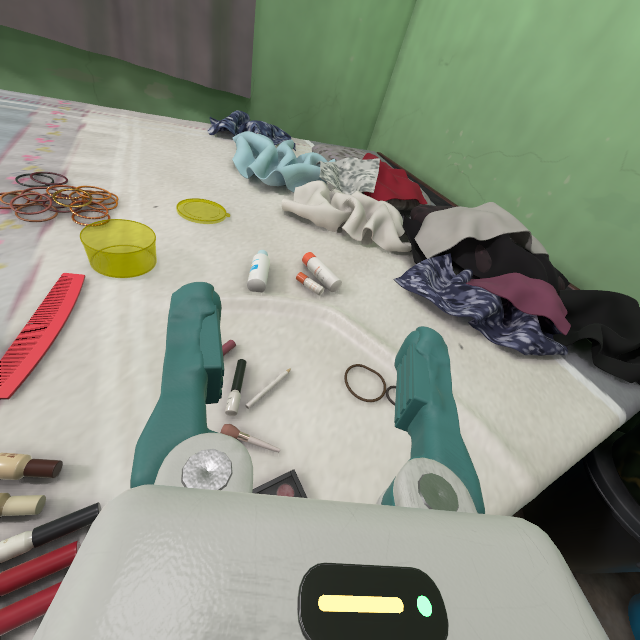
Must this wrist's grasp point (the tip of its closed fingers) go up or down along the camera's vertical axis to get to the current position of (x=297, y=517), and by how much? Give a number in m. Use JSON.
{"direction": "down", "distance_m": 0.026}

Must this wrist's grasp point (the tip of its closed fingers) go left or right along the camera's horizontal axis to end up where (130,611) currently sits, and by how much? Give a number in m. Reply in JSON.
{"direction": "left", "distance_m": 0.018}

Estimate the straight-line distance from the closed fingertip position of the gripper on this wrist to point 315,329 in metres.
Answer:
0.468

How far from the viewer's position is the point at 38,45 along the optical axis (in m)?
1.117

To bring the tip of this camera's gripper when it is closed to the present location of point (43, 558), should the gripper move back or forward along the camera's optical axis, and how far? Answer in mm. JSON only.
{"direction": "forward", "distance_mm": 145}

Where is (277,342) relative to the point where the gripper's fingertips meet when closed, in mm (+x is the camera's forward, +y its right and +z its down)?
(419, -74, 38)

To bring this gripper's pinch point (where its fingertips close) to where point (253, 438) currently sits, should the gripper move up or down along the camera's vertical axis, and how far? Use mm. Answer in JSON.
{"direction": "down", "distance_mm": 153}

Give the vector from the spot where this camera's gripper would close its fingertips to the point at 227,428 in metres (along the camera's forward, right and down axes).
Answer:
(0.269, -0.118, 0.138)

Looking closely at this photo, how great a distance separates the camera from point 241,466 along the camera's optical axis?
62mm

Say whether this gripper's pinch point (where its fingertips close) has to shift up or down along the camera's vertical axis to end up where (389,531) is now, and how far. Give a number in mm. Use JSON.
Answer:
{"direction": "down", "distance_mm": 29}

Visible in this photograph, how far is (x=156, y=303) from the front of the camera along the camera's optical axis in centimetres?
53.0

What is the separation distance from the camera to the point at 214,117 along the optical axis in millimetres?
1511

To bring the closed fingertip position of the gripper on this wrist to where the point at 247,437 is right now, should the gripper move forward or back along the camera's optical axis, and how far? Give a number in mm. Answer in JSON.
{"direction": "forward", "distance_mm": 273}

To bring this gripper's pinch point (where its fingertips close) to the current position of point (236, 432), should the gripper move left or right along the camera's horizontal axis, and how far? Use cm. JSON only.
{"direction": "left", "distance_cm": 10.7}

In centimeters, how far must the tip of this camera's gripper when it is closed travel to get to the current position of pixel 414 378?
4.4

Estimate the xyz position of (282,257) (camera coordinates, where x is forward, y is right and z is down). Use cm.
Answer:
(74.2, -9.2, -15.3)

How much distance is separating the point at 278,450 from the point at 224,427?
0.077 metres

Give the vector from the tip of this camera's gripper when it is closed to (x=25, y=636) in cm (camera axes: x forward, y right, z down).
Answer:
(12.3, -23.8, 25.5)
